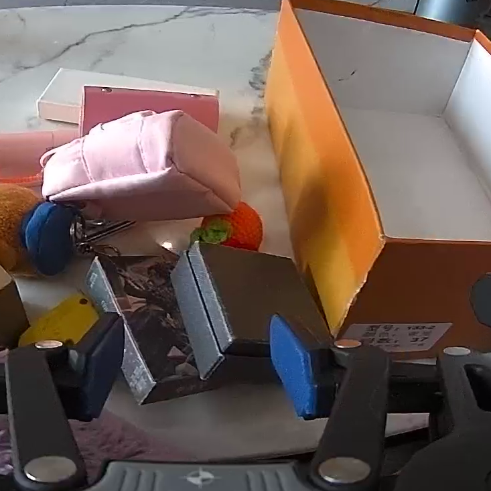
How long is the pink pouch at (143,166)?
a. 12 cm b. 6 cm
a
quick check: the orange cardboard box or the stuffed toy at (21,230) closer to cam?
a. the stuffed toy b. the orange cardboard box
a
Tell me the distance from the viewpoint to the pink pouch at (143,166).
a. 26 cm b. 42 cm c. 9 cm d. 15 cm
a
